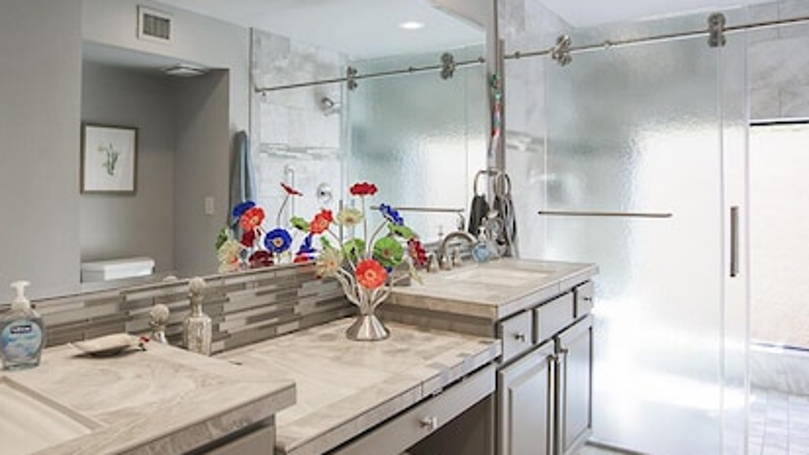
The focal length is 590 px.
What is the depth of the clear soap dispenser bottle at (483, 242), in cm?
284.1
